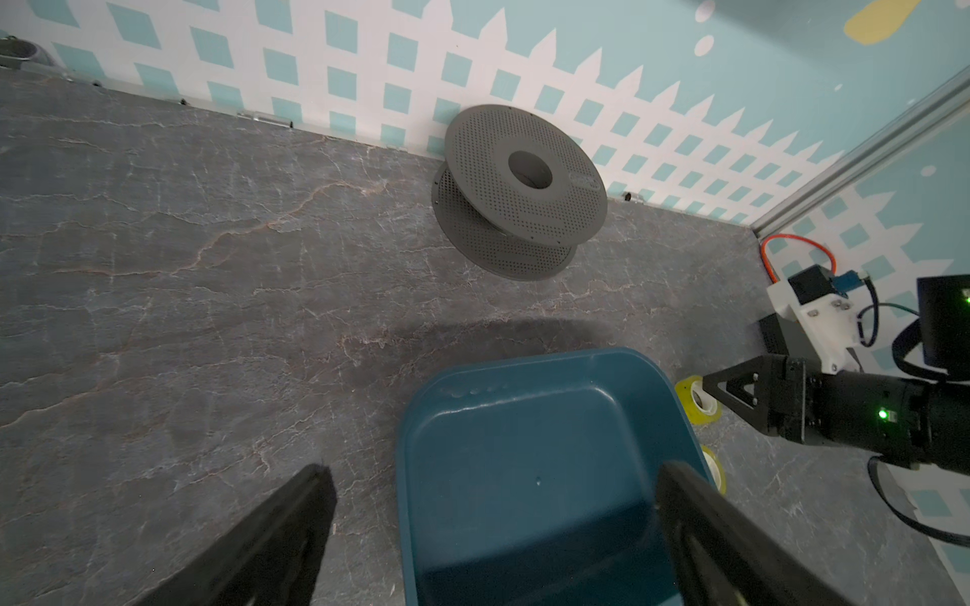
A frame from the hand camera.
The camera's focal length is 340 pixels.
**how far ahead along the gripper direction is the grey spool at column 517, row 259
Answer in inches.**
Approx. 12.2 inches.

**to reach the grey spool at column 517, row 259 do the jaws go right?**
Yes.

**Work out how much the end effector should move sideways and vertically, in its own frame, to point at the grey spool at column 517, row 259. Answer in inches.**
1.3 inches to the right, then 2.3 inches down.

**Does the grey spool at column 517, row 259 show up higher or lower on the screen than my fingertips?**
Higher.

